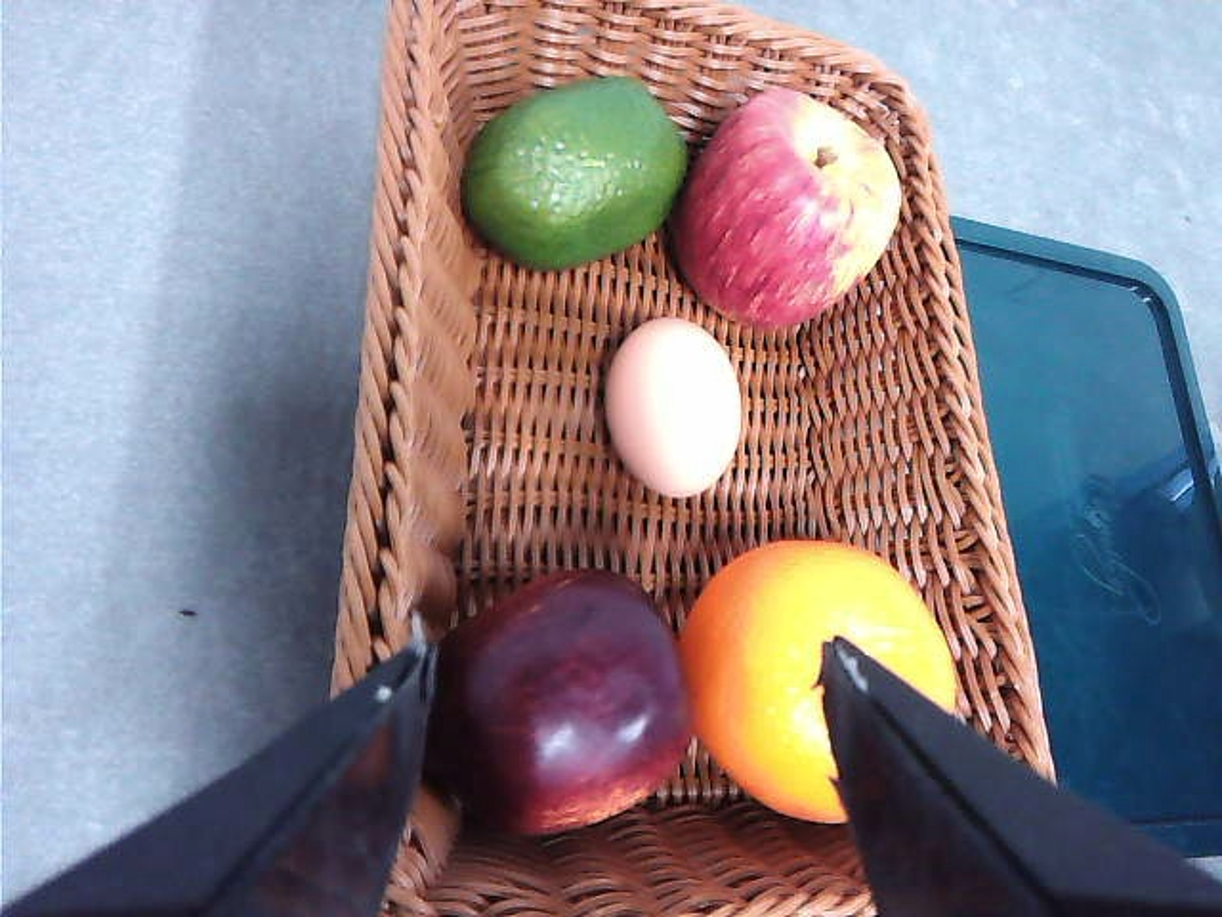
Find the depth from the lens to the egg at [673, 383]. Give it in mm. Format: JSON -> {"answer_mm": 269}
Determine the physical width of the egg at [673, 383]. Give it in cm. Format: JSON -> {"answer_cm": 4.3}
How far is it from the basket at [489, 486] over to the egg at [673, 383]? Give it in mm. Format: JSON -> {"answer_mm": 66}
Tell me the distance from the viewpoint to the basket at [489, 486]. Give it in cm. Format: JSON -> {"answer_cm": 27.5}
